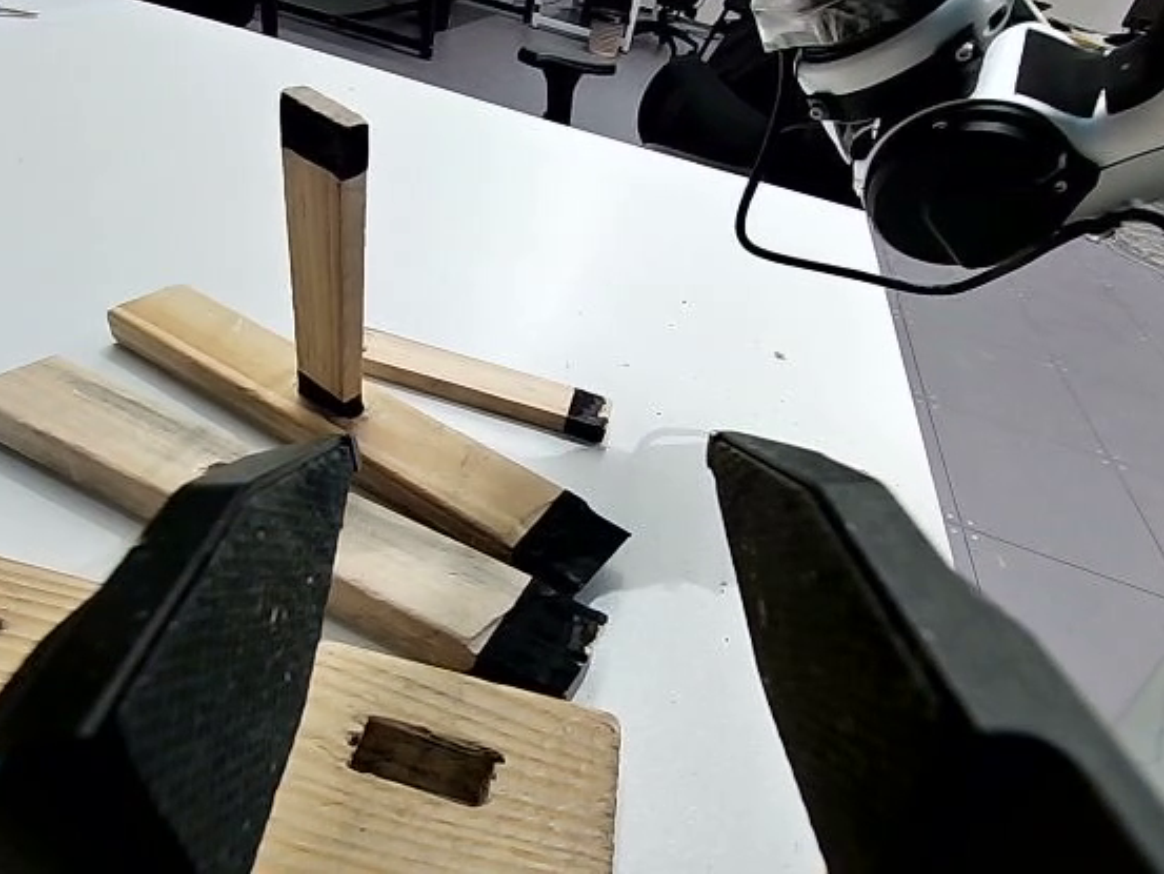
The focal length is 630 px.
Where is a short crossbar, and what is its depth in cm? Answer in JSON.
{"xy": [327, 251], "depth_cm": 20.6}
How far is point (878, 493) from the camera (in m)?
0.07
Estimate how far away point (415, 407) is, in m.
0.27
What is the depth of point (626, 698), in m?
0.21
